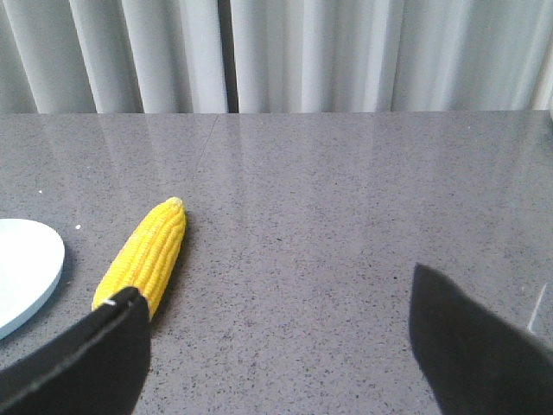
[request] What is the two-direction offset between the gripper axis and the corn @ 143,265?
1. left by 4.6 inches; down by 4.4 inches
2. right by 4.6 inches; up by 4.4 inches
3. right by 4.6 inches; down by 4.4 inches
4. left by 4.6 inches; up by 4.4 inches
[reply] 1
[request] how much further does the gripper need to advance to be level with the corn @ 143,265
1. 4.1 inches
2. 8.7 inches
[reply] 2
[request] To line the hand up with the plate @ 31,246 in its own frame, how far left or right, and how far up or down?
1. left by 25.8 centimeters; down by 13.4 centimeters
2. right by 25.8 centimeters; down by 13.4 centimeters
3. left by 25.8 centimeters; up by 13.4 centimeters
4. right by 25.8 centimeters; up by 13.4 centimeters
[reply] 1
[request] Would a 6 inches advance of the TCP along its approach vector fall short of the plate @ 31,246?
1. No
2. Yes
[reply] 2
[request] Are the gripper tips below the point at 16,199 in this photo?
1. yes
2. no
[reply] 1
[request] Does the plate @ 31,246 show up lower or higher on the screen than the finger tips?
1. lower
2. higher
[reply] 2
